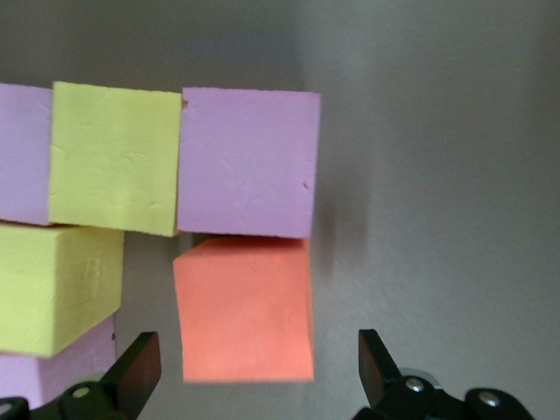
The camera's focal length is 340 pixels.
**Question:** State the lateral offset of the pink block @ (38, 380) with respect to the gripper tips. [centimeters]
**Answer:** It's 10.5 centimeters to the left.

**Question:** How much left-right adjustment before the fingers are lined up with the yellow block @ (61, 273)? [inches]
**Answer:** Just about 3.7 inches to the left.

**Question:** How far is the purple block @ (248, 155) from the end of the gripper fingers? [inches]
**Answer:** 3.4 inches away.

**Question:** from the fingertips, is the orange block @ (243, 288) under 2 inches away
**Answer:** Yep

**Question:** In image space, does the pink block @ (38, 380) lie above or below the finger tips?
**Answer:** In the 2D image, the pink block @ (38, 380) is below the finger tips.

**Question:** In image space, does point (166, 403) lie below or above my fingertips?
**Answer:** In the 2D image, point (166, 403) is below the fingertips.

